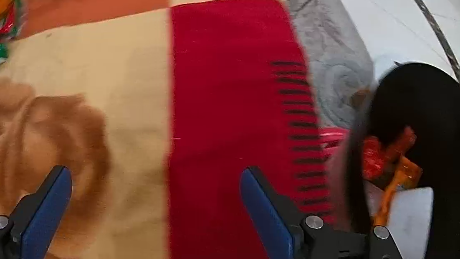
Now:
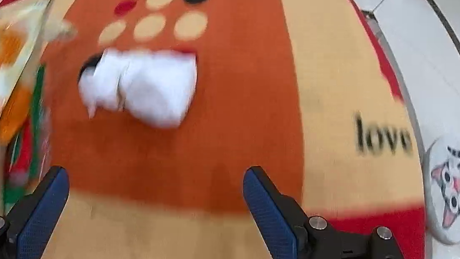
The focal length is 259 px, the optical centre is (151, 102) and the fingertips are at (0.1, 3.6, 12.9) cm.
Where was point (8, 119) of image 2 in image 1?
out of view
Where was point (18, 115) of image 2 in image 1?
[3, 6]
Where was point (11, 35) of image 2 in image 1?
out of view
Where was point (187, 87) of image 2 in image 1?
out of view
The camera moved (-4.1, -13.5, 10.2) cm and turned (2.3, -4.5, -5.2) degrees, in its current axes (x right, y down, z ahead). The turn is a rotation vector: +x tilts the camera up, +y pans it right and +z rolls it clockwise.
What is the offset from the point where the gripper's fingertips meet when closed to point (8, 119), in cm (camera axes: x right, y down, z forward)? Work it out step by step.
Match in image 1: out of view, so can't triangulate
Depth by eye ≈ 15.5 cm
Right of the camera ≈ -9.6 cm
Down from the camera ≈ 1.1 cm
Offset = (right, down, depth) − fingertips = (-9.6, 1.1, 15.5) − (0.1, 3.6, 12.9) = (-9.7, -2.5, 2.6) cm
Would the fingertips close on that exact spot? no
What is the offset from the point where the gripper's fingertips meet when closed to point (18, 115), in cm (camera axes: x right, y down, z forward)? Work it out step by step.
Match in image 1: (3, 6)
Lens distortion: too large to triangulate
Depth by eye ≈ 16.2 cm
Right of the camera ≈ -9.2 cm
Down from the camera ≈ 0.9 cm
Offset = (right, down, depth) − fingertips = (-9.2, 0.9, 16.2) − (0.1, 3.6, 12.9) = (-9.3, -2.7, 3.3) cm
Would the fingertips close on that exact spot? no
